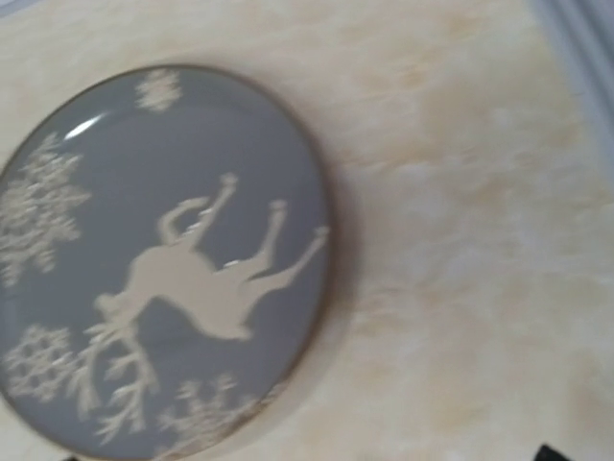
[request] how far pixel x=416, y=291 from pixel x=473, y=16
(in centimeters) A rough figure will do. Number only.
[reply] 17
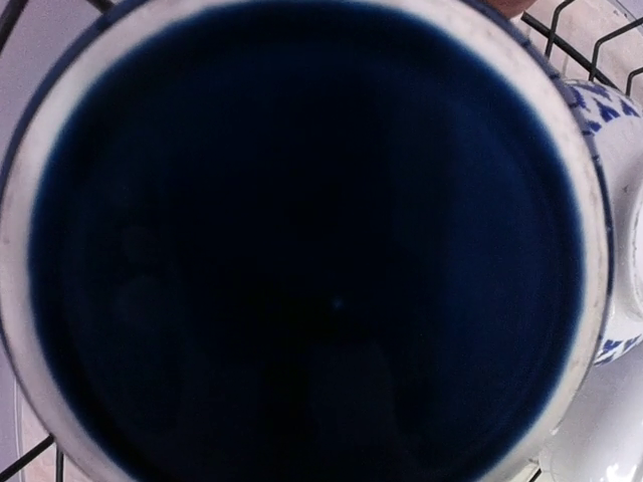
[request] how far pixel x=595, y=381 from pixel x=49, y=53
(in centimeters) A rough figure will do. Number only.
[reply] 29
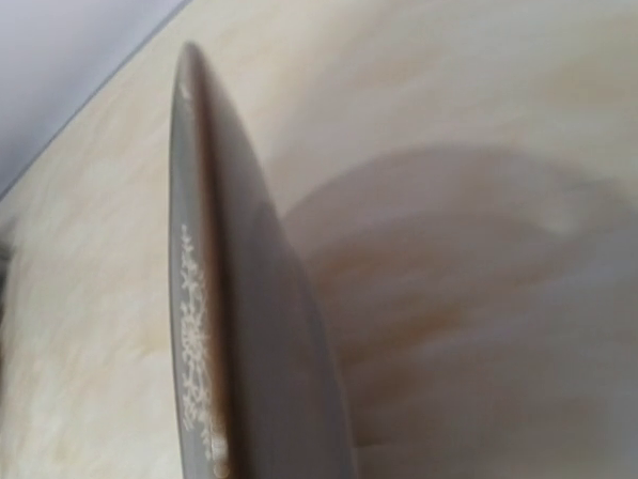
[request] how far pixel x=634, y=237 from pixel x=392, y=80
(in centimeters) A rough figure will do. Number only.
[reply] 10
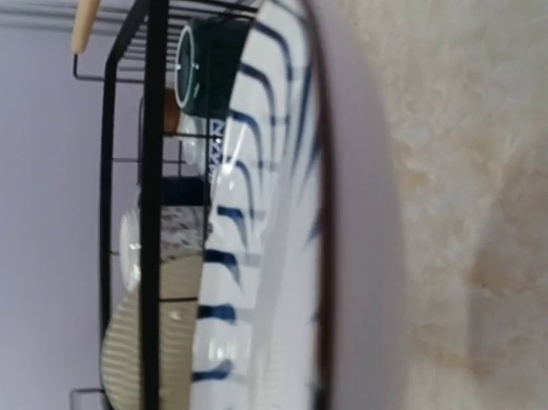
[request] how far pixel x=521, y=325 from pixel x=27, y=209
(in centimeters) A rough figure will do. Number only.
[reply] 64
